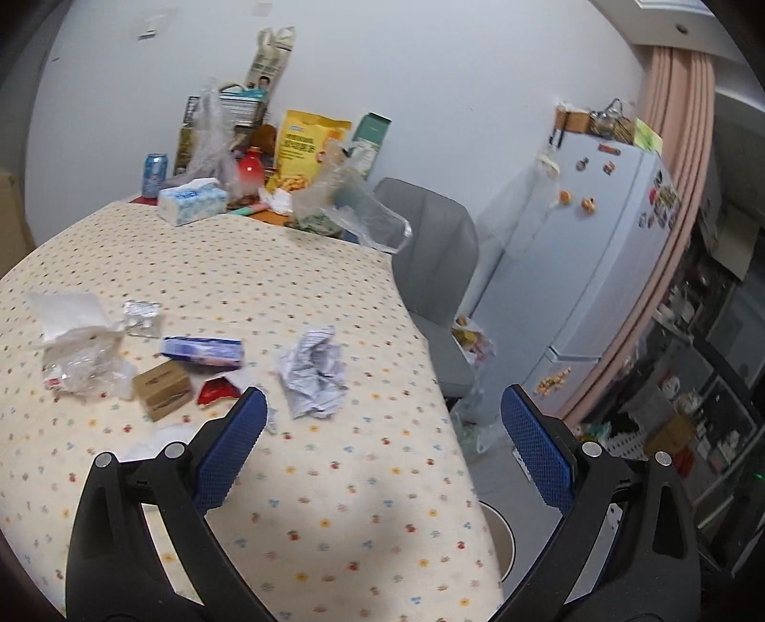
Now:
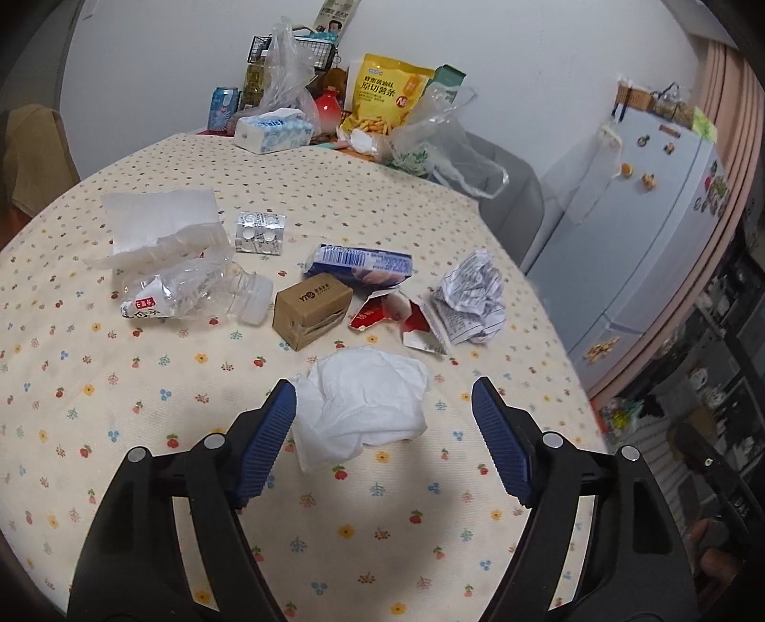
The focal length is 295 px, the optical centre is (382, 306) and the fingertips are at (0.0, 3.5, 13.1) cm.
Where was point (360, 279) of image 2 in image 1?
[203, 363]
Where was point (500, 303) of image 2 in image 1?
[335, 379]
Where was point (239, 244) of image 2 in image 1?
[128, 329]
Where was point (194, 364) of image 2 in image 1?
[88, 427]
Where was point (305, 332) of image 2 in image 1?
[153, 409]
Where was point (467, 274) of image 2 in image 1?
[298, 355]
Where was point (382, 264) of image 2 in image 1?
[213, 352]
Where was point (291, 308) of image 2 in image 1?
[140, 391]
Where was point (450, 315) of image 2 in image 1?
[290, 391]
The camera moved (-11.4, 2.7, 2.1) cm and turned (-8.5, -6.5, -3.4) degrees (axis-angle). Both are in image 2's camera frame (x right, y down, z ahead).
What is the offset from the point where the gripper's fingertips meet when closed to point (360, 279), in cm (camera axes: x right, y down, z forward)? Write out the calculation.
In image 1: (203, 363)
Lens distortion: too large to triangulate
Estimated depth ≈ 21.1 cm
Right of the camera = (x - centre x) × depth / focal length = (360 - 382) × 21.1 / 295 = -1.6 cm
Down from the camera = (y - centre y) × depth / focal length = (279 - 306) × 21.1 / 295 = -1.9 cm
Offset = (right, down, depth) - fingertips = (-1.6, -1.9, 21.1) - (0.0, 3.5, 13.1) = (-1.6, -5.4, 8.0) cm
Would the fingertips close on that exact spot? no
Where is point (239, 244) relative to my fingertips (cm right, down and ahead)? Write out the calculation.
In image 1: (128, 329)
Lens distortion: too large to triangulate
Estimated depth ≈ 22.6 cm
Right of the camera ≈ -12.1 cm
Down from the camera ≈ -5.3 cm
Offset = (right, down, depth) - fingertips = (-12.1, -5.3, 22.6) - (0.0, 3.5, 13.1) = (-12.1, -8.8, 9.5) cm
Would the fingertips close on that exact spot? no
